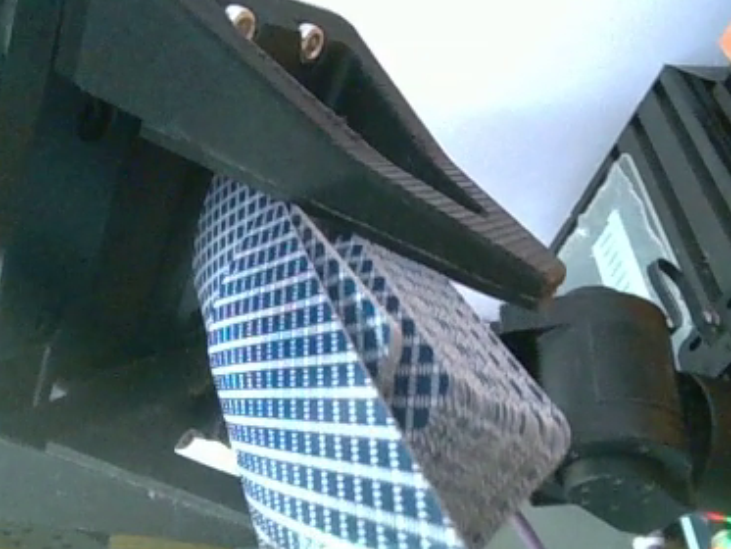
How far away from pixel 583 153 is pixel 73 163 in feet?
1.715

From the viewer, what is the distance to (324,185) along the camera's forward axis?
0.110 metres

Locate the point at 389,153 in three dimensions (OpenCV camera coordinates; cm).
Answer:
(0.4, -2.2, 14.0)

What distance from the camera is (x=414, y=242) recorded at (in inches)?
4.37

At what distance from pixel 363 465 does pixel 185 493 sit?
0.064 m

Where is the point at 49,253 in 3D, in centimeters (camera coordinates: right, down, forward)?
(-5.3, -0.3, 13.2)

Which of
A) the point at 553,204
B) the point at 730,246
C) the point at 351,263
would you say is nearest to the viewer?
the point at 351,263

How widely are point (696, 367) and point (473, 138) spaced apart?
0.253m

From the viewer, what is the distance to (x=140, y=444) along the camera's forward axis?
0.458 feet

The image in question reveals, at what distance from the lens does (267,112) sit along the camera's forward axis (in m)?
0.108

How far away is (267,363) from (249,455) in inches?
0.48

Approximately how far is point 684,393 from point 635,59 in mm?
302

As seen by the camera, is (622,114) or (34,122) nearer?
(34,122)

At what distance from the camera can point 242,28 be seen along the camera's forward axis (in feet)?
0.400

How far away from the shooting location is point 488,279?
112 mm

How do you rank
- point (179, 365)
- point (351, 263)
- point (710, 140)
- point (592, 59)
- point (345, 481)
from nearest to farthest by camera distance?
point (345, 481), point (351, 263), point (179, 365), point (710, 140), point (592, 59)

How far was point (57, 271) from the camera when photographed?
135mm

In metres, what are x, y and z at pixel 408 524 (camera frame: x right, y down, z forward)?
(0.004, 0.024, 0.072)

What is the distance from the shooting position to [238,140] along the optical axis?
11.0cm

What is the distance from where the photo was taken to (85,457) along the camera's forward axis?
132 mm

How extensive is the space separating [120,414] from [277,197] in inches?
2.41

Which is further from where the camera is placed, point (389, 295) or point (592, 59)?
point (592, 59)

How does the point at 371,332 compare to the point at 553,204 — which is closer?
the point at 371,332
